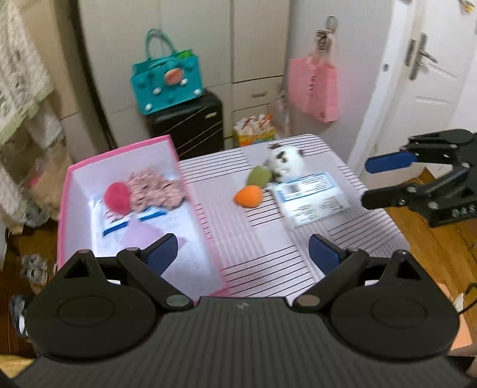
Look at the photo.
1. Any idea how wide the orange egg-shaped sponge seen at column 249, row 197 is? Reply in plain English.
Close to 51 millimeters.
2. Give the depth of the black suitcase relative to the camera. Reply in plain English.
The depth is 986 millimeters.
